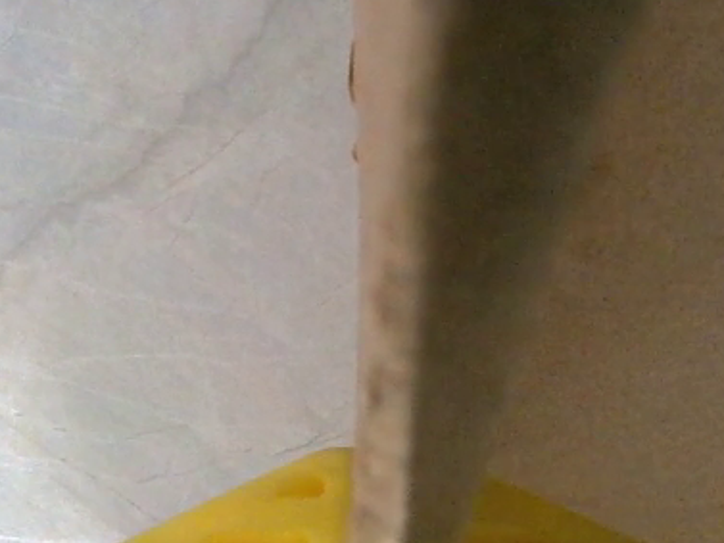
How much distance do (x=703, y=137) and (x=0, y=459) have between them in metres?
0.259

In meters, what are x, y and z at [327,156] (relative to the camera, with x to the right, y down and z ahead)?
(-0.010, -0.034, 0.223)

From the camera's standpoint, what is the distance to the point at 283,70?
216 millimetres

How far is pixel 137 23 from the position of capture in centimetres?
21.8

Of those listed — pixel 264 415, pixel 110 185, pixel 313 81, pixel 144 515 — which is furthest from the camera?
pixel 144 515

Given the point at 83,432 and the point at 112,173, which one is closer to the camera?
the point at 112,173

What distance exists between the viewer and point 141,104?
226 mm

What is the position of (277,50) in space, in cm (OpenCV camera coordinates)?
(-2.4, -6.4, 21.4)

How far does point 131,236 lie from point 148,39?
6.3 centimetres

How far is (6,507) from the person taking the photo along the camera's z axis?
0.288 metres

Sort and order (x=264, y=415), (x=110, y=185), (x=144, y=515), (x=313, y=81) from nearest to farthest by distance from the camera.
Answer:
(x=313, y=81) → (x=110, y=185) → (x=264, y=415) → (x=144, y=515)

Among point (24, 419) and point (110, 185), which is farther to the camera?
point (24, 419)

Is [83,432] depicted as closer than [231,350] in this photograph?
No

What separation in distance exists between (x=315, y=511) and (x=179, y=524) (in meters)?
0.013

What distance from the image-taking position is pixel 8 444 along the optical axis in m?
0.278

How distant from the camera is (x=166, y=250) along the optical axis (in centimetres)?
24.2

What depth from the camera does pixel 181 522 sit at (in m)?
0.074

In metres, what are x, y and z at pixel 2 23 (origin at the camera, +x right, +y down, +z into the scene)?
(-0.109, -0.075, 0.224)

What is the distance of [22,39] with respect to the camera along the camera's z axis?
22.4 centimetres

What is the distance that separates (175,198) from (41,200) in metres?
0.046

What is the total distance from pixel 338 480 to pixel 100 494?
8.81 inches

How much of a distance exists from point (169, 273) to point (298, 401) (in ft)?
0.196

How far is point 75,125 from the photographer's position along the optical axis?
23.2 centimetres
